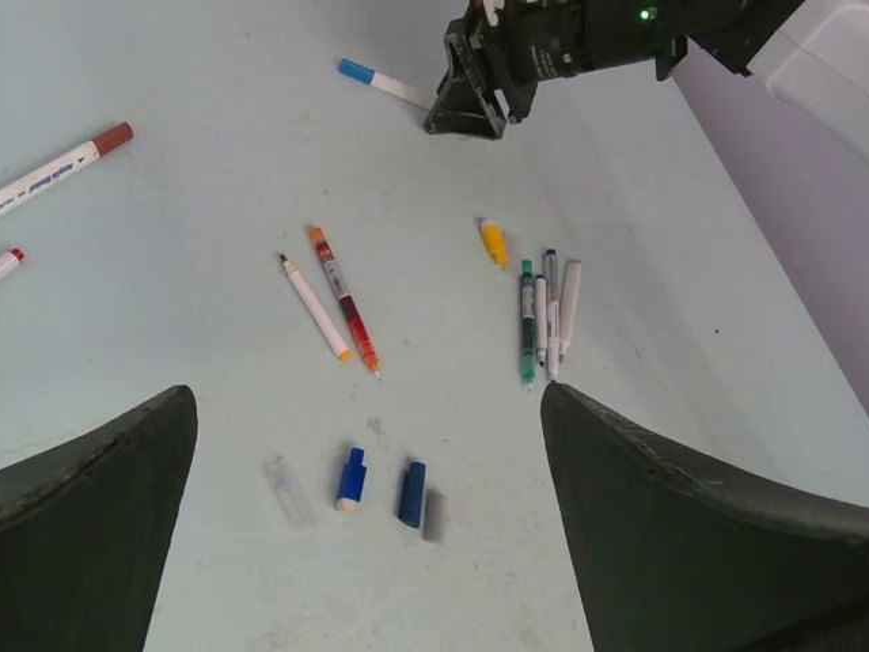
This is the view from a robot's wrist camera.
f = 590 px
**Question:** Is the list [the white pen barrel seen at (4,264), the blue cap seen at (416,472)] already sorted by image x from smallest to largest, with x growing rightward?
**Answer:** yes

**Question:** Shifting the white pen barrel seen at (4,264) which way, right or left in the camera view, would widen the horizontal gap between it and the green pen seen at (524,279)?
**Answer:** left

